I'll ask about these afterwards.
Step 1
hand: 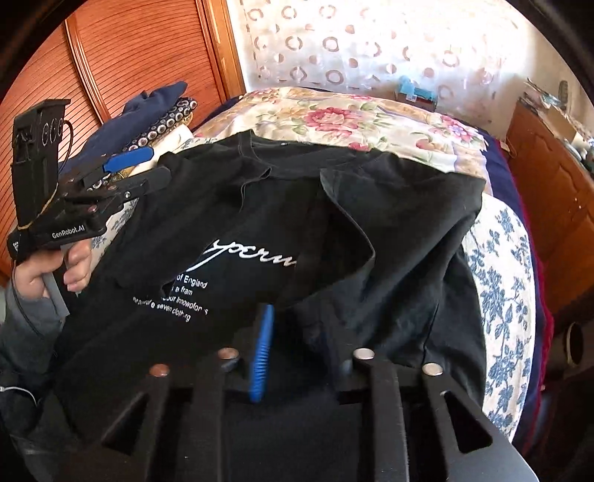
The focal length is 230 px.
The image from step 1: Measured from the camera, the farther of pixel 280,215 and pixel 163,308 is pixel 280,215.
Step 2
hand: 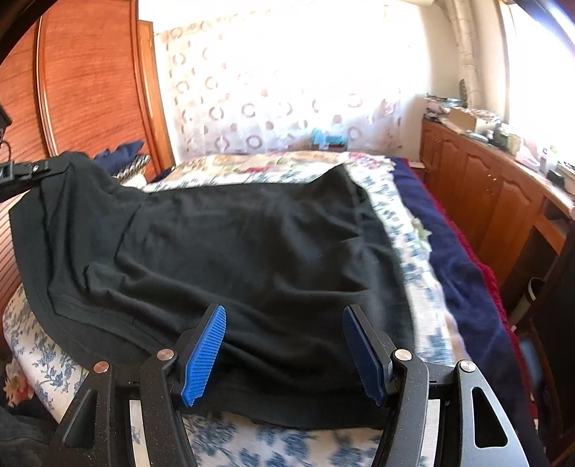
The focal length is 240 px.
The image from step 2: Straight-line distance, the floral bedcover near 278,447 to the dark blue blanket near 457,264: 24.8 in.
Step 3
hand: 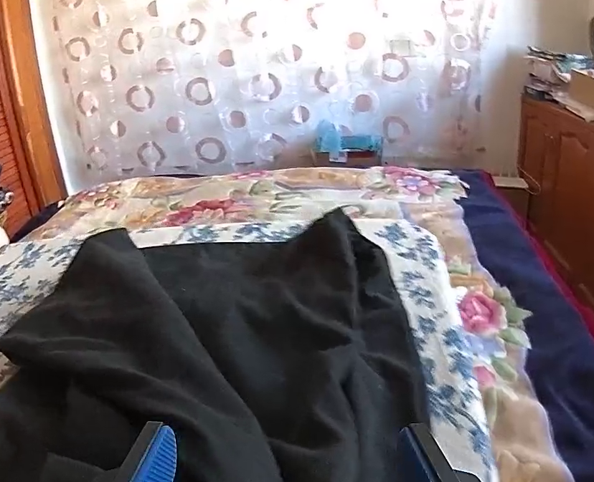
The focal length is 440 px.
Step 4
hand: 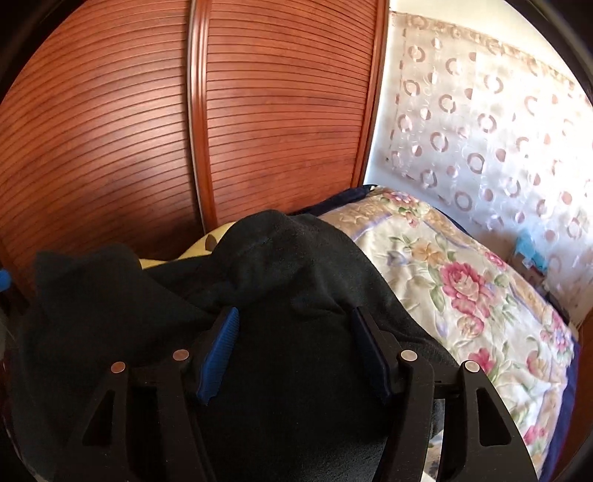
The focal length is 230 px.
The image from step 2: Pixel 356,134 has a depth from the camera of 71.1 in.
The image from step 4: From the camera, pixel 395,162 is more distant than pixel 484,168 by 19.5 in.
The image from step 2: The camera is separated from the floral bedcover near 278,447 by 4.0 in.
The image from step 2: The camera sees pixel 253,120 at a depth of 74.0 in.
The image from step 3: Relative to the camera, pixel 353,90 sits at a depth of 76.4 in.
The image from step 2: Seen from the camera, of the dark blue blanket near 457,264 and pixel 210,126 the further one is pixel 210,126.
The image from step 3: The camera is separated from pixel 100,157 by 85.5 in.
